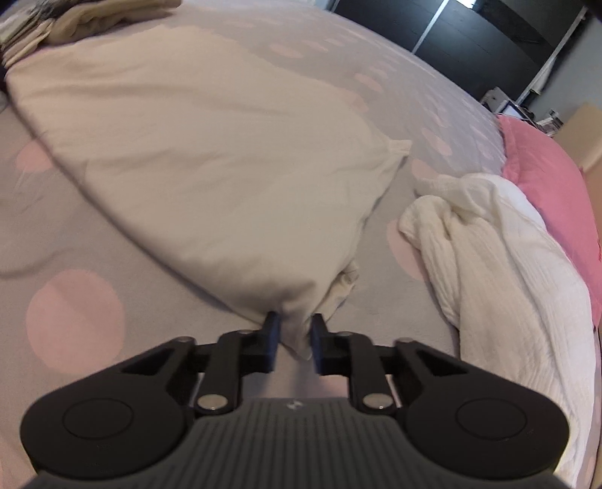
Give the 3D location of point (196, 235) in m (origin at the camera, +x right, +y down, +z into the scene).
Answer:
(-0.064, -0.014, 0.172)

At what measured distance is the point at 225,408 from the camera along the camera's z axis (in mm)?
55

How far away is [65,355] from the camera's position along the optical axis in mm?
114

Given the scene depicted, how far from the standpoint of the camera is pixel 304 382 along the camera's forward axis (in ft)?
0.519

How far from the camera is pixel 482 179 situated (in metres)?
0.231

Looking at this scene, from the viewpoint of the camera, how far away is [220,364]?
7.4 centimetres

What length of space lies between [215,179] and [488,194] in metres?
0.249

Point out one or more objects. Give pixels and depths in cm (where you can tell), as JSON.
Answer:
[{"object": "crumpled white cloth", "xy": [500, 263], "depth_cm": 19.8}, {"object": "pink pillow", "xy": [553, 180]}]

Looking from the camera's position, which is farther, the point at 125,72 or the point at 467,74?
the point at 467,74

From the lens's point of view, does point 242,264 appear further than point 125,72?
No

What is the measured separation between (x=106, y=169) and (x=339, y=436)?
224 mm

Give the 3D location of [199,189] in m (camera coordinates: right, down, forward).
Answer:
(-0.071, -0.049, 0.193)

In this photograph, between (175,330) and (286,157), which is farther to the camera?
(286,157)

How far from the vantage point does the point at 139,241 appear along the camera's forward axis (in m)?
0.164

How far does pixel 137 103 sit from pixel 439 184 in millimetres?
318

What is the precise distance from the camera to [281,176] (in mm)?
230

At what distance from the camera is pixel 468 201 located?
0.230 m

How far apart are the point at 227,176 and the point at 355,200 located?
11.1 cm
